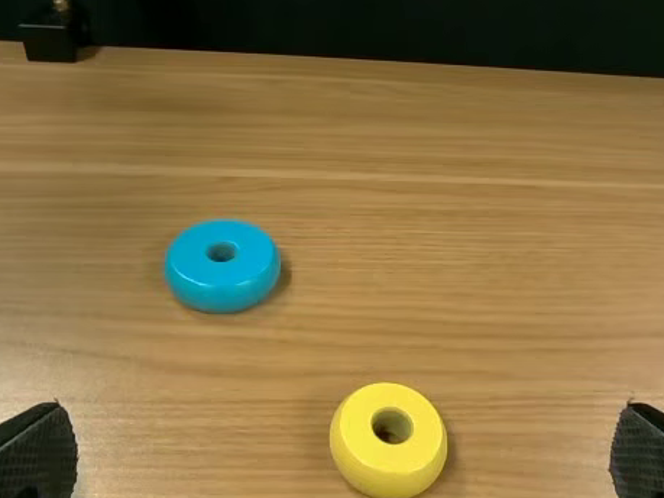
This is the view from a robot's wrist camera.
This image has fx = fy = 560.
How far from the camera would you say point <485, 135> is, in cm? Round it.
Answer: 48
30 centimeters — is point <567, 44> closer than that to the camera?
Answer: no
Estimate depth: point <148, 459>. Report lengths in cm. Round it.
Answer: 24
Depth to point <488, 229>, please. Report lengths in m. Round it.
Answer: 0.38
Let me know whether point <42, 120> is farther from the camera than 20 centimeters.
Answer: yes
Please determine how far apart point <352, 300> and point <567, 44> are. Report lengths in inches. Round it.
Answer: 21
